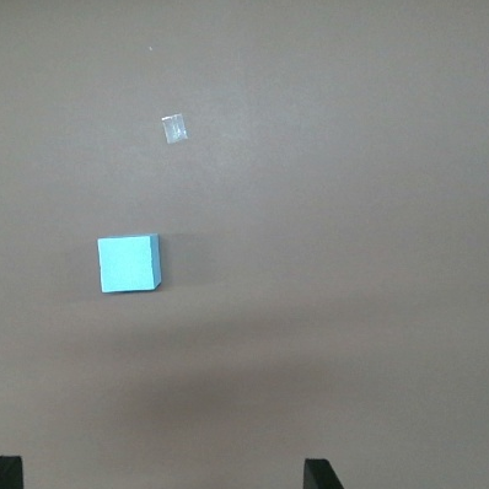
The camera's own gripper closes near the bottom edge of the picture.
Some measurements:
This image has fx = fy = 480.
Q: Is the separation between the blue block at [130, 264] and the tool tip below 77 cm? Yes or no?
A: yes
